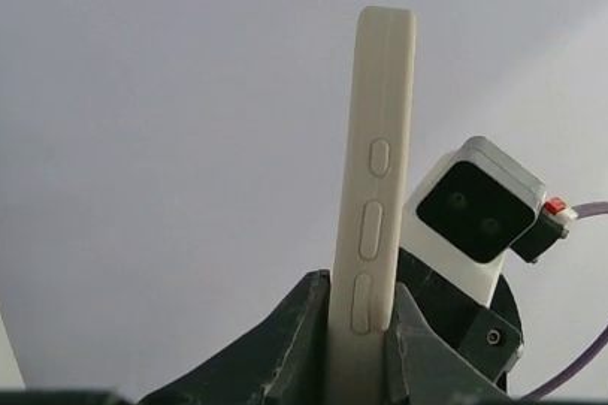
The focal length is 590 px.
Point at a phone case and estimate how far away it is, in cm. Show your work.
Pixel: (375, 156)
Opposite edges: (331, 288), (393, 293)
Size in pixels = sqrt((393 - 331)**2 + (293 - 288)**2) = 62 px
Physical size ~ 1.2 cm
Distance = focal length * physical size / size in pixels = 590 * 1.2 / 62 = 11.4 cm
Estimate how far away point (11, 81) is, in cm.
64.6
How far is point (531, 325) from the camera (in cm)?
101.3
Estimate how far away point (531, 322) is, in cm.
101.0
